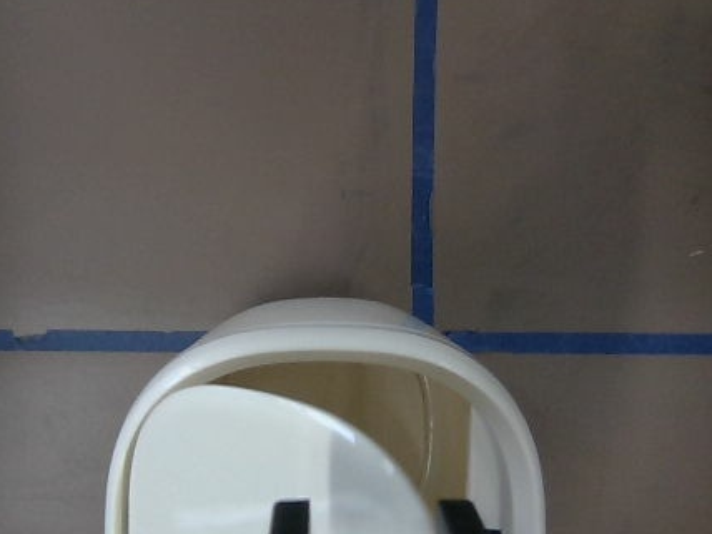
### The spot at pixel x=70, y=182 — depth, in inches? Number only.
13.6

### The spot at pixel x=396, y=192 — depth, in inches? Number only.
13.9

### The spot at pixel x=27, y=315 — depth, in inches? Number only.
13.8

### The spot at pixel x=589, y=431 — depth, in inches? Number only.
14.4

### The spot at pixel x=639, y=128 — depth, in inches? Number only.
14.0

